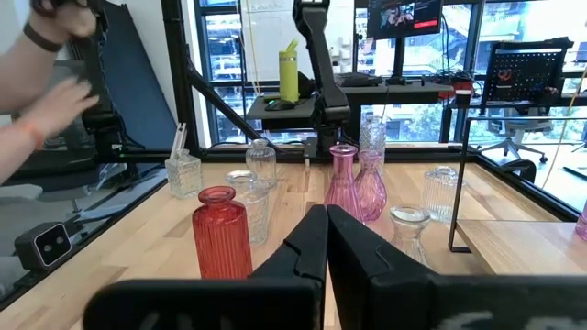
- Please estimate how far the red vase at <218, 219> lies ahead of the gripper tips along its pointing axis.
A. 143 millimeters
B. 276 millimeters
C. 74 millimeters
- A
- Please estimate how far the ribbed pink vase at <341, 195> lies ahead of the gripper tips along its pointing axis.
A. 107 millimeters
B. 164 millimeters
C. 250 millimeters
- C
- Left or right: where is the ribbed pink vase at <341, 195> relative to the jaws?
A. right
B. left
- A
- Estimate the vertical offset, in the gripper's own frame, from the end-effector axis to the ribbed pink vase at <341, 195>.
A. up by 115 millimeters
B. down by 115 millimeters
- B
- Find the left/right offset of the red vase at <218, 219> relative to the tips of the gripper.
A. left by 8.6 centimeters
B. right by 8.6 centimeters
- A
